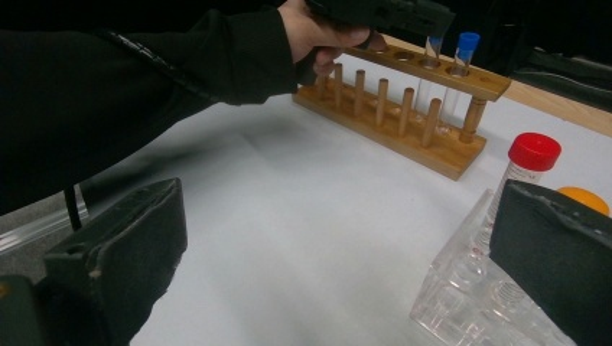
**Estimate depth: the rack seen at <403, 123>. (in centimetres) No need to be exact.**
33cm

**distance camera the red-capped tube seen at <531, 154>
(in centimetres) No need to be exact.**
16cm

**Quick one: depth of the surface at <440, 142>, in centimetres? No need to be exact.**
34cm

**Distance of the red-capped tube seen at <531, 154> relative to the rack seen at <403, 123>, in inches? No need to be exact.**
7in

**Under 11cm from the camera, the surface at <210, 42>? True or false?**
false

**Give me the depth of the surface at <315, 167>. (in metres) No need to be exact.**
0.34m

